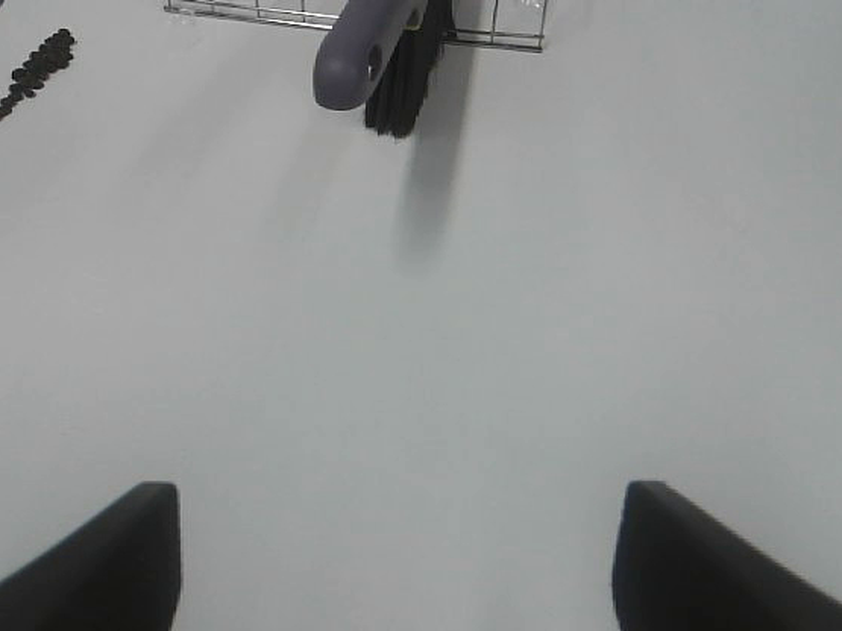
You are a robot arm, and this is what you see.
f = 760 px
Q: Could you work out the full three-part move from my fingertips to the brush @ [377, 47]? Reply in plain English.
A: Getting the fingertips onto the brush @ [377, 47] requires moving 5 mm to the left, 72 mm up and 296 mm forward.
